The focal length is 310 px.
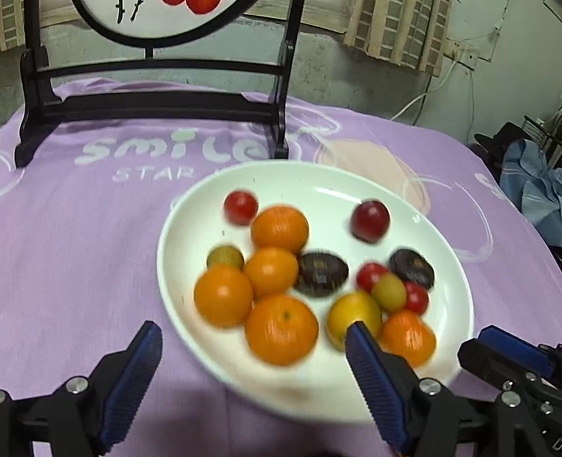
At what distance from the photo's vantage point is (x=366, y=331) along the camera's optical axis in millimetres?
107

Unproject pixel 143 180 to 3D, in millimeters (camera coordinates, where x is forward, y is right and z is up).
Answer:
(281, -136, 49)

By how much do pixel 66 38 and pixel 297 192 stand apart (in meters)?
0.999

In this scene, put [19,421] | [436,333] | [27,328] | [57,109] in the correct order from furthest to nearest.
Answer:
[57,109], [436,333], [27,328], [19,421]

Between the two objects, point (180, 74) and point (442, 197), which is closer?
point (442, 197)

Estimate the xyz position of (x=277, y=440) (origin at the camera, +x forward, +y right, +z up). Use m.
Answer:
(0.146, 0.001, -0.122)

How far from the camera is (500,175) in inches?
34.67

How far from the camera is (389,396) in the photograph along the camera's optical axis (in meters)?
0.076

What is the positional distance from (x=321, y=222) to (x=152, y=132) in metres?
0.247

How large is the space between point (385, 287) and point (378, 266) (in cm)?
3.3

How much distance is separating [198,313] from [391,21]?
84.2 centimetres

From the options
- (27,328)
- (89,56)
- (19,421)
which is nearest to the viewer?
(19,421)

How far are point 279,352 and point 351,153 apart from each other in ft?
1.009

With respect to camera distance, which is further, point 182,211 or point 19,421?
point 182,211

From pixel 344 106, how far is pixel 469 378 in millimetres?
1008

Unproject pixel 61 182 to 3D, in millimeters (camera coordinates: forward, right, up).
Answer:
(263, -231, 52)

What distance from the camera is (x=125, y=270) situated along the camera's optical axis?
208 millimetres

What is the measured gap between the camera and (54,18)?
23.80 inches

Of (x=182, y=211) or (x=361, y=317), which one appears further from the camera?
(x=182, y=211)

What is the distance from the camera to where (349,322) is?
0.177 m

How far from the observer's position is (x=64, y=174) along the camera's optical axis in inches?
10.82

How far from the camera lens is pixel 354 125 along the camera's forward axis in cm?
47.1

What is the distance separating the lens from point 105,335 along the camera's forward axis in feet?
0.551
